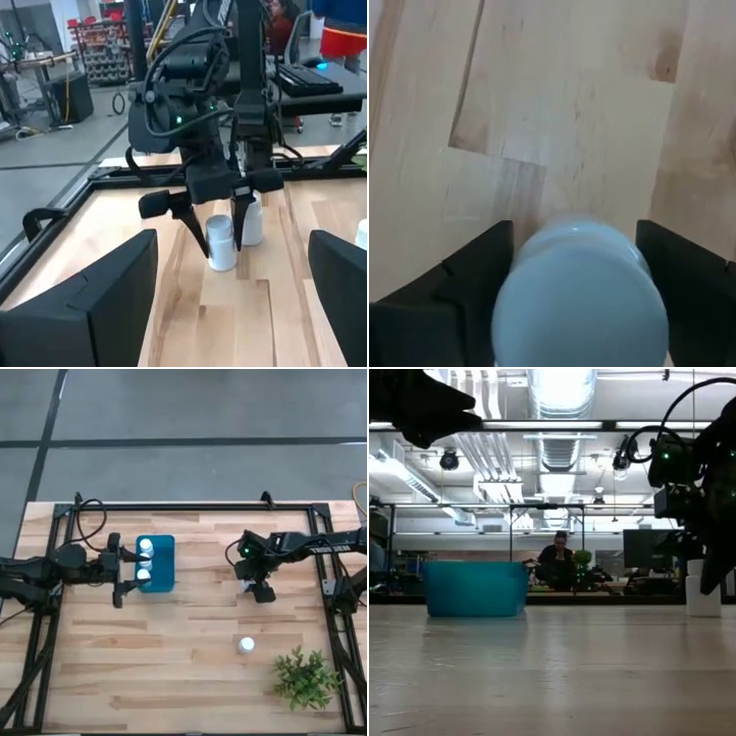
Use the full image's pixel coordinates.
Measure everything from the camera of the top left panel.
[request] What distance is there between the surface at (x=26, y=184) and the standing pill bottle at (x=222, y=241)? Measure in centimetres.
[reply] 265.9cm
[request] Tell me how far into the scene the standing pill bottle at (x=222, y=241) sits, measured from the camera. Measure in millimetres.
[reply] 439mm
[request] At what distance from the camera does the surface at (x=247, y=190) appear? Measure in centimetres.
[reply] 42.5cm
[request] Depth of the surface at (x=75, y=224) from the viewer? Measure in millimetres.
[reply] 614mm
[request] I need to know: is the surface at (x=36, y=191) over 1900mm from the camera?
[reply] yes
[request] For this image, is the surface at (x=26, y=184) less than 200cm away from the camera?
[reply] no
